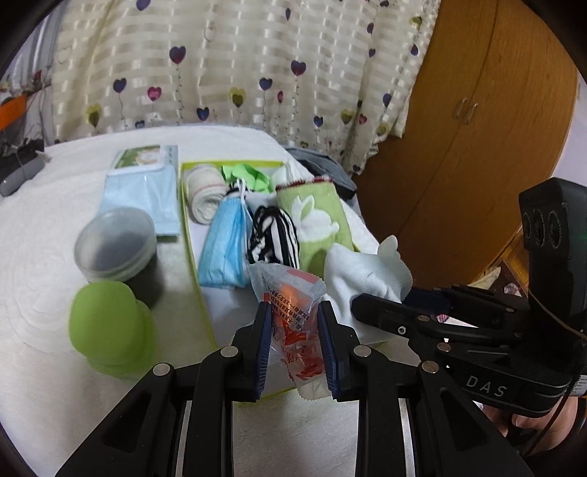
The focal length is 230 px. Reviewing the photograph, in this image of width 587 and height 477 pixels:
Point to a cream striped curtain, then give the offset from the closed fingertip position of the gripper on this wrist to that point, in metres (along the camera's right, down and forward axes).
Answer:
(228, 62), offset (-0.199, -0.605, 0.365)

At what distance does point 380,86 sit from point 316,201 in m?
0.864

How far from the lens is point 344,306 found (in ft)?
0.453

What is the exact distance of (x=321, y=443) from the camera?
115 millimetres

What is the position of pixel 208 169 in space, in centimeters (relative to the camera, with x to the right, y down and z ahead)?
(-9.5, -9.0, 23.1)

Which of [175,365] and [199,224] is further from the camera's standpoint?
[199,224]

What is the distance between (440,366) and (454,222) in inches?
34.29

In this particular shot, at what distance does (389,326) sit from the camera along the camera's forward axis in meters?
0.113

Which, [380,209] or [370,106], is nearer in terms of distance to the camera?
[370,106]

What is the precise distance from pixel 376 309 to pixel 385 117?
3.088 feet

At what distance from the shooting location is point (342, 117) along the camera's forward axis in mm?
819

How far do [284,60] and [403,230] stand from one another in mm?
843

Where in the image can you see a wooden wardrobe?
(488, 109)

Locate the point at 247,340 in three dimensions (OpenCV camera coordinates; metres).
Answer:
(-0.019, 0.037, 0.087)

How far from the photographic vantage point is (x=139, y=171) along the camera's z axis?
16.6cm

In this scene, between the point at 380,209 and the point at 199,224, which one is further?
the point at 380,209

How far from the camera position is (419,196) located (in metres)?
0.823

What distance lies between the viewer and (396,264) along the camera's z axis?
0.143 metres

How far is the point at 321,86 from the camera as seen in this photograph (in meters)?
0.683
